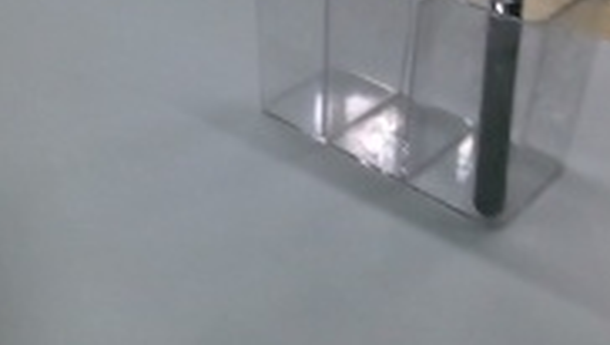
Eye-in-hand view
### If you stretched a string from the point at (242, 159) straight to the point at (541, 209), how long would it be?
~0.121 m.

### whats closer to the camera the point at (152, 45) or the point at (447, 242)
The point at (447, 242).

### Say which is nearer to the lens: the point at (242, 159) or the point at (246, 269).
The point at (246, 269).

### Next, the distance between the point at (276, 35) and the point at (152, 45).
~0.113 m.

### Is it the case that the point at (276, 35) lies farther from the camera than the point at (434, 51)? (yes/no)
Yes.

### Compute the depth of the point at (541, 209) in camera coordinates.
~0.289 m.

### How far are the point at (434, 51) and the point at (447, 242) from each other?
~0.070 m.

